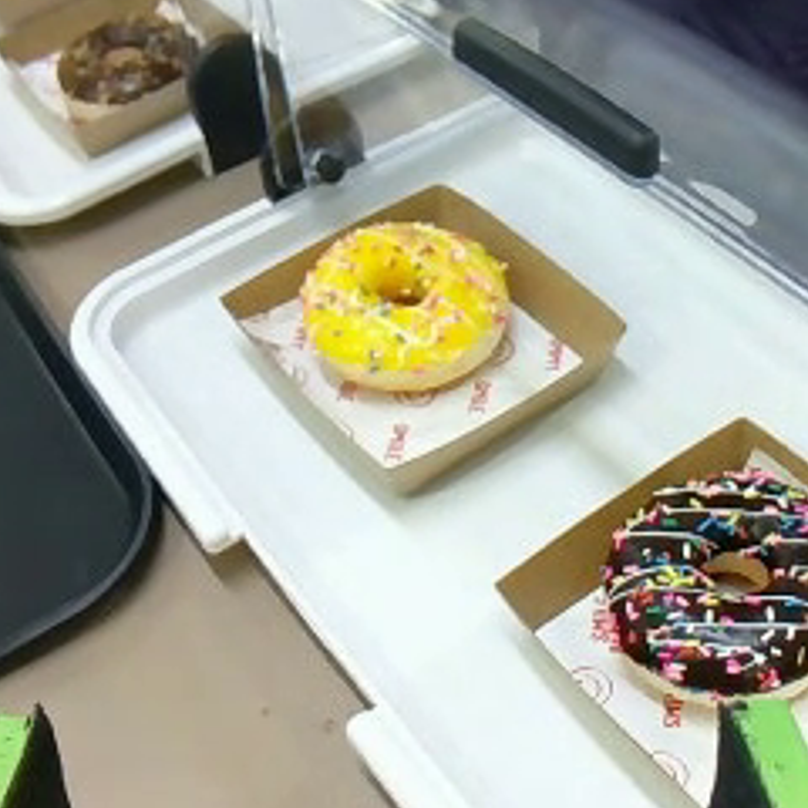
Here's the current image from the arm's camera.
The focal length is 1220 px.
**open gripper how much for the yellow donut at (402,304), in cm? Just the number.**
8.6

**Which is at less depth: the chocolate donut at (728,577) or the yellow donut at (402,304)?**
chocolate donut

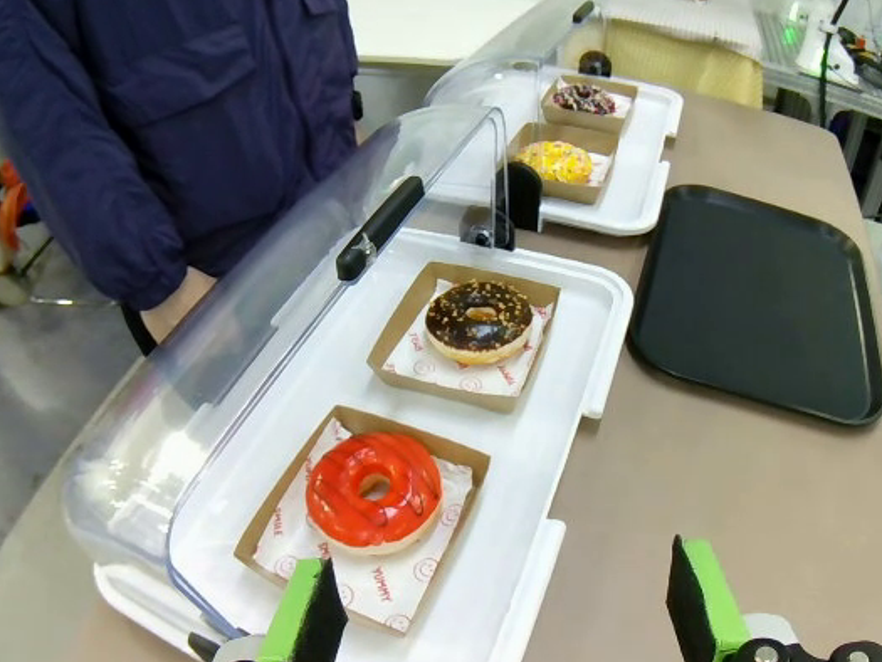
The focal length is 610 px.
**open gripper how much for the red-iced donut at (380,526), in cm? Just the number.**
9.4

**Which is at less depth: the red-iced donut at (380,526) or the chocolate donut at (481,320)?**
red-iced donut

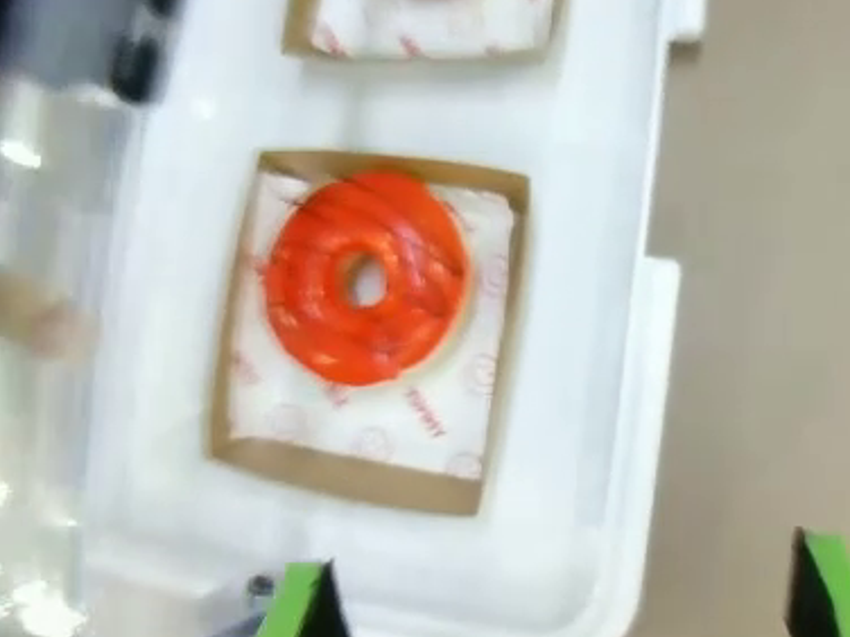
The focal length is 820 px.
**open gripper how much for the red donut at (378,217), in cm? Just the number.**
9.2

